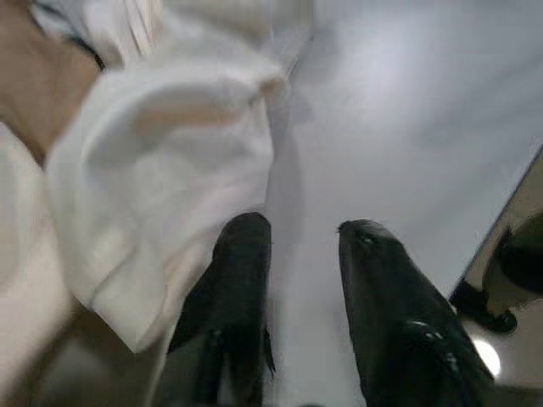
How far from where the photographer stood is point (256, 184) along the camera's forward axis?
0.17m

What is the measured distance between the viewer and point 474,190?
0.16 meters

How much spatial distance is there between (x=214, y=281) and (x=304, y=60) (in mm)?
179

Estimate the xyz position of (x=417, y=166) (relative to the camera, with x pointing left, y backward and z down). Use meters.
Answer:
(-0.070, -0.171, -0.019)

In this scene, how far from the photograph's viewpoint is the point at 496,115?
17.7cm

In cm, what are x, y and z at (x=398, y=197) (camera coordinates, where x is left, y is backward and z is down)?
(-5.9, -16.5, -0.4)

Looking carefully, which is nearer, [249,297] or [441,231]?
[249,297]

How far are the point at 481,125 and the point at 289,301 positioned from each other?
0.13 metres

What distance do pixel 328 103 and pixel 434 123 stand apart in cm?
5.7

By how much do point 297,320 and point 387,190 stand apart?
75 mm

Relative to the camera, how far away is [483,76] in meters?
0.19

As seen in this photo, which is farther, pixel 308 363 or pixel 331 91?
pixel 331 91

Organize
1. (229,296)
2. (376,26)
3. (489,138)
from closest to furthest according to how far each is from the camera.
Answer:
(229,296) < (489,138) < (376,26)

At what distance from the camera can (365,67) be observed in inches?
8.12

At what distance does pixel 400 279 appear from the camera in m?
0.07

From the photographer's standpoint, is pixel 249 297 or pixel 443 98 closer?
pixel 249 297

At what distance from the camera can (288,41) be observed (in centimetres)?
21.1

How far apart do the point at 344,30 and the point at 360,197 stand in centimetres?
12.3

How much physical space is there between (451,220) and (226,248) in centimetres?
12.0

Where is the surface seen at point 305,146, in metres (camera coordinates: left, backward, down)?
(-0.016, -0.183, -0.031)

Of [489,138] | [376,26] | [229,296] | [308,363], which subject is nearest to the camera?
[229,296]

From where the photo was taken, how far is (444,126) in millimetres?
179

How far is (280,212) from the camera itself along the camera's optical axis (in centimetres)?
16.4
